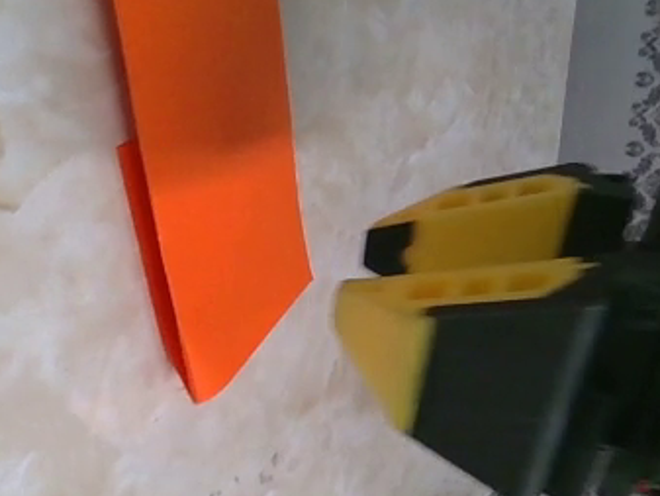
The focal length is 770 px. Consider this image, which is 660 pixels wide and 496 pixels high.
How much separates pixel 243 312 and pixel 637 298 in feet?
0.507

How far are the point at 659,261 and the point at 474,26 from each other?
325 millimetres

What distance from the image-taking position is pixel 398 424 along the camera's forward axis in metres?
0.197

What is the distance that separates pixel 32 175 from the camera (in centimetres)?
20.6

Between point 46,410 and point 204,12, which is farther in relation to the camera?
point 204,12

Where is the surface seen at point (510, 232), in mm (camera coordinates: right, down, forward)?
(52, -4, 240)

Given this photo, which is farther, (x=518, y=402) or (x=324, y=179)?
(x=324, y=179)

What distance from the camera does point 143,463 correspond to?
26.1cm

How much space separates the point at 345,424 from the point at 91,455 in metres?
0.186

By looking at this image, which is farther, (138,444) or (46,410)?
(138,444)

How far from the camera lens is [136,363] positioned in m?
0.252

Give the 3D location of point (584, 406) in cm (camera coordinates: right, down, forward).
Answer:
(5.8, 3.7, 18.8)

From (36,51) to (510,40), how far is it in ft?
1.326

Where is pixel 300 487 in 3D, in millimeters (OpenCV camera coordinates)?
(-14, 115, 365)

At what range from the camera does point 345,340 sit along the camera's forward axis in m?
0.211

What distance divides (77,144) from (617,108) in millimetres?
622

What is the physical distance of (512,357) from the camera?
181mm

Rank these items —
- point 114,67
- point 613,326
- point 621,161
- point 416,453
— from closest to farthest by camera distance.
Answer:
point 613,326, point 114,67, point 416,453, point 621,161

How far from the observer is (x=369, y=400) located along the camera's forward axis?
0.422m

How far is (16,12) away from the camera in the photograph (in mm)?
197

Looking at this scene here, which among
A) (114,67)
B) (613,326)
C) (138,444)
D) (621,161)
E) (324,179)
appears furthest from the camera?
(621,161)

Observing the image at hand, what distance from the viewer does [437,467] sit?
21.06 inches

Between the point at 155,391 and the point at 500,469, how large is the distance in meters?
0.123
